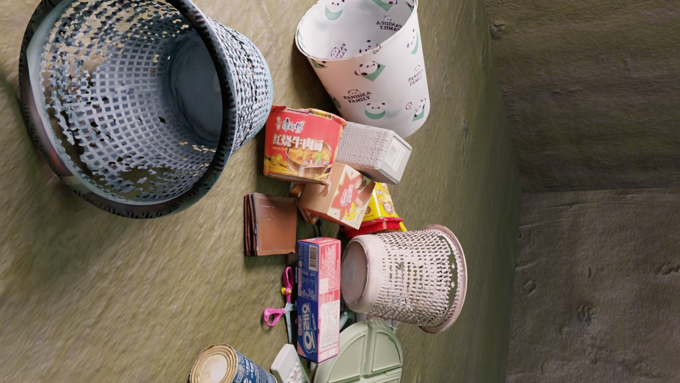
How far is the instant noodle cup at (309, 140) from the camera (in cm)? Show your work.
Edges: (265, 124), (346, 124)
Actual size parallel to the image plane ≈ 13.2 cm
Size in pixels = 346 - 265 = 81 px
Focal length ≈ 490 px
Depth = focal length × actual size / size in pixels = 490 × 13.2 / 81 = 79.9 cm
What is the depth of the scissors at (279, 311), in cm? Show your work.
Edges: (287, 266), (291, 343)
Actual size parallel to the image plane ≈ 13.2 cm
Size in pixels = √((291 - 287)² + (343 - 266)²) = 77 px
Depth = focal length × actual size / size in pixels = 490 × 13.2 / 77 = 84.0 cm
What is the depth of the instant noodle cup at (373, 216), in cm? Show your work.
Edges: (340, 229), (405, 229)
Actual size parallel to the image plane ≈ 14.0 cm
Size in pixels = 405 - 340 = 65 px
Depth = focal length × actual size / size in pixels = 490 × 14.0 / 65 = 105.5 cm
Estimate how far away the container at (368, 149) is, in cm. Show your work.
Edges: (339, 141), (407, 163)
Actual size parallel to the image plane ≈ 12.9 cm
Size in pixels = √((407 - 339)² + (163 - 141)²) = 71 px
Depth = focal length × actual size / size in pixels = 490 × 12.9 / 71 = 89.0 cm
